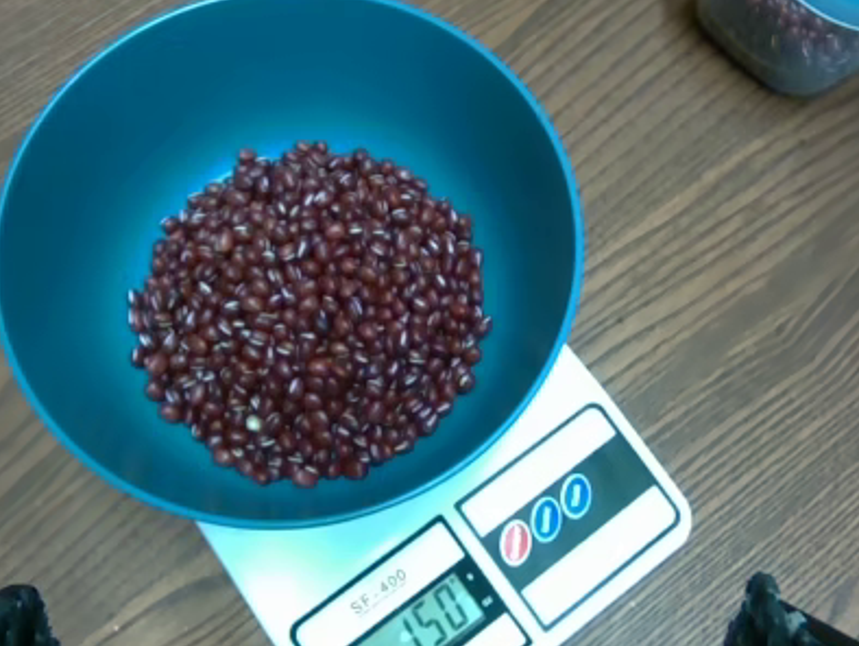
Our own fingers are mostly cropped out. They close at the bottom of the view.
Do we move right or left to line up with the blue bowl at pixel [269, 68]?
Left.

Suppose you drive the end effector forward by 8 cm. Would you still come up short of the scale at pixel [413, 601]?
Yes.

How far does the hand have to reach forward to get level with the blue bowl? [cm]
19.6 cm.

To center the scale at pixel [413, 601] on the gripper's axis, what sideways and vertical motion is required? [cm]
0.6 cm right, 11.2 cm down.

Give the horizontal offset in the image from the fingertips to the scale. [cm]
0.6 cm right.

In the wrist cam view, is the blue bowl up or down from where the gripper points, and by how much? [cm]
6.0 cm up.

